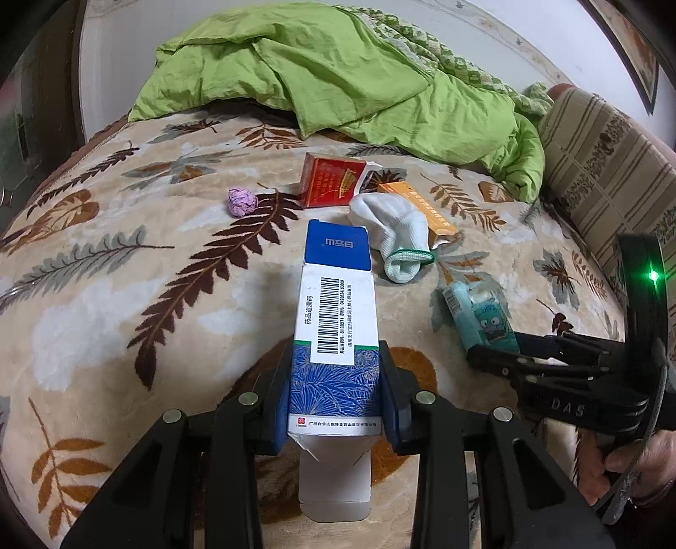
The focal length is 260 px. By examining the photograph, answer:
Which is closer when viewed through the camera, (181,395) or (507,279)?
(181,395)

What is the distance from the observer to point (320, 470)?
97 millimetres

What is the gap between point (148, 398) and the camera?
0.360ft

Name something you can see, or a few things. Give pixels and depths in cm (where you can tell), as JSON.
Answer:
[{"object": "striped pillow", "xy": [599, 169]}, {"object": "long blue-and-white medicine box", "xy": [334, 312], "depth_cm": 11.0}, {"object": "red box", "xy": [334, 180], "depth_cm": 26.1}, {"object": "crumpled green quilt", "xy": [339, 72], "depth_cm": 36.0}, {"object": "orange box", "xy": [425, 207]}, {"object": "purple paper ball", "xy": [241, 201], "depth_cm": 22.3}]

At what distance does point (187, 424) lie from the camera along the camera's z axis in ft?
0.21

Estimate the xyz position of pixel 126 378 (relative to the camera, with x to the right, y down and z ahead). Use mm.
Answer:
(-129, 60, 111)

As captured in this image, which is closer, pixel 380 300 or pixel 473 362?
pixel 473 362

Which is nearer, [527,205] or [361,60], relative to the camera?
[361,60]

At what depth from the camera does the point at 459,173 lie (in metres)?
0.50

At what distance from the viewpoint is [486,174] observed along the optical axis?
23.88 inches

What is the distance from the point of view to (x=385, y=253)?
0.23 metres

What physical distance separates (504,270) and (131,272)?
0.40m

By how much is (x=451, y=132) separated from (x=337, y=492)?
25.22 inches

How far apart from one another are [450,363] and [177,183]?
33.8cm

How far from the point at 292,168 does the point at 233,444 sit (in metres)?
0.33

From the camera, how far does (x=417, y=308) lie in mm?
209

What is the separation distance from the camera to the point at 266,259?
0.21m

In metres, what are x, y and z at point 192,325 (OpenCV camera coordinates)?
(-0.096, 0.029, 0.151)
